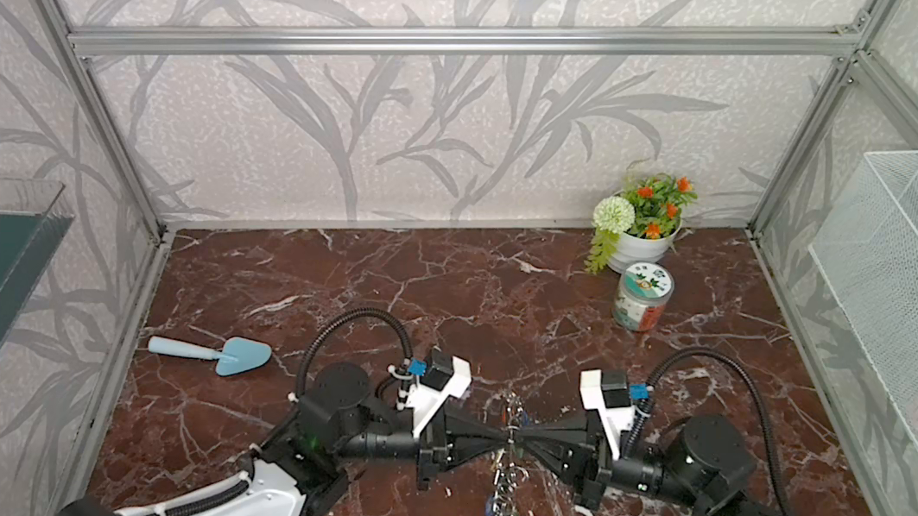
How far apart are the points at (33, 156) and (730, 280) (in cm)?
116.8
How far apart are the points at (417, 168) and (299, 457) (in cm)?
66.9
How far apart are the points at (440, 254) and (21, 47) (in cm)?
72.3
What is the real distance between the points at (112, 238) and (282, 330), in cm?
36.6
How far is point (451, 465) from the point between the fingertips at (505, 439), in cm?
6.7
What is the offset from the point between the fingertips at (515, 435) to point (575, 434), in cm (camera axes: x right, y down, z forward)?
6.0, -0.9, -3.2
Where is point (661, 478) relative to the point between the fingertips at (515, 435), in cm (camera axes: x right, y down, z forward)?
14.7, 3.3, -4.8
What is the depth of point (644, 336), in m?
1.08
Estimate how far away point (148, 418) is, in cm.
97.9
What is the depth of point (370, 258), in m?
1.19
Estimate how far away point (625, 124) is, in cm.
112.9
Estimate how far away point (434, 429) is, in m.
0.67
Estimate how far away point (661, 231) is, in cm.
106.4
